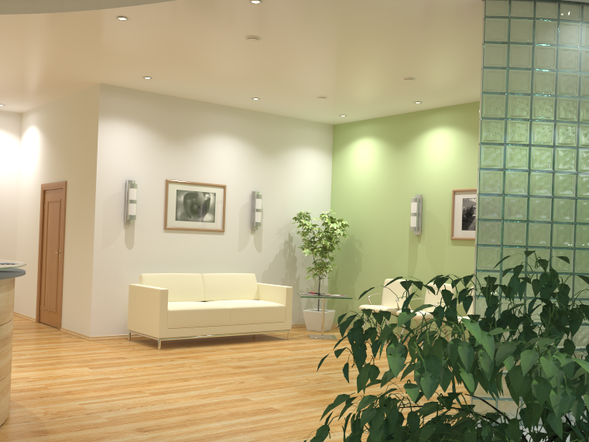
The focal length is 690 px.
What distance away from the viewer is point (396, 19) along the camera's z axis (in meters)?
6.06

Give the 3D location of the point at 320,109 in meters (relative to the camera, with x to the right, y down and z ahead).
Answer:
(0.38, -1.65, 10.23)

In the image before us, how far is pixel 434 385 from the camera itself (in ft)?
1.63

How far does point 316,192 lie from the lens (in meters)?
11.3

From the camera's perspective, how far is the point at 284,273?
10.9 m

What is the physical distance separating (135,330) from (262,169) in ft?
10.6

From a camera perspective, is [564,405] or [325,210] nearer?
[564,405]

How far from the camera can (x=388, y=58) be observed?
731 centimetres

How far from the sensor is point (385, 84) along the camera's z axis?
8513 millimetres

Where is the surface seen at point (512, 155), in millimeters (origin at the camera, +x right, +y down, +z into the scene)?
(1714, -516, 5423)

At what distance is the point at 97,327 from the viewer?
892 cm

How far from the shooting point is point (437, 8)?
5.73 m

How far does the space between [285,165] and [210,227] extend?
1.72 metres

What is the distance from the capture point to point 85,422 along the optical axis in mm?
4980

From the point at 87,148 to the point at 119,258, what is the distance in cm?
154

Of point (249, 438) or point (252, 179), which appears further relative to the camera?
point (252, 179)

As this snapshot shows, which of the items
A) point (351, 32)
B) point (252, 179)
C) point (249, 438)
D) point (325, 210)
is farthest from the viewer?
point (325, 210)

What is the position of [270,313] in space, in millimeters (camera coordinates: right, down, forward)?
(-329, 1262, 9371)

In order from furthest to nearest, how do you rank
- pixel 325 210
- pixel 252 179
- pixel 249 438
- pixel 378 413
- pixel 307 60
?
pixel 325 210, pixel 252 179, pixel 307 60, pixel 249 438, pixel 378 413

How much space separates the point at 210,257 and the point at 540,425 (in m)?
5.70

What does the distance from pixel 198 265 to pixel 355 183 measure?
2.91 metres

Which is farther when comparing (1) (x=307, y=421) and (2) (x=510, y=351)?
(1) (x=307, y=421)

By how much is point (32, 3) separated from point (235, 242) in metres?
4.89
